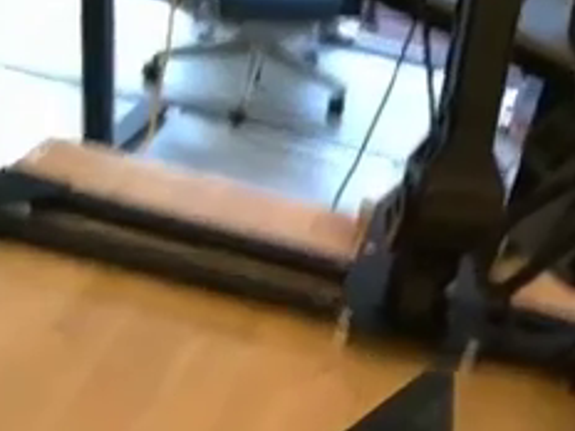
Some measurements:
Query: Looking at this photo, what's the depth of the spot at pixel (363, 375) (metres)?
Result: 0.642 metres.
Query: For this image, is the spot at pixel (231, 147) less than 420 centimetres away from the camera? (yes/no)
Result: Yes.
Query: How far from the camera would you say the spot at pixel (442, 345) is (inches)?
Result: 26.1 inches.
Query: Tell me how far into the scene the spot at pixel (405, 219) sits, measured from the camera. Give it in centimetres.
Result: 60.8 centimetres.
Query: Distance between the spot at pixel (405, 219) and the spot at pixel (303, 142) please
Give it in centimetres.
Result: 211.3 centimetres.
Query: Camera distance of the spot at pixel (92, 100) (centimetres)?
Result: 237.5 centimetres.
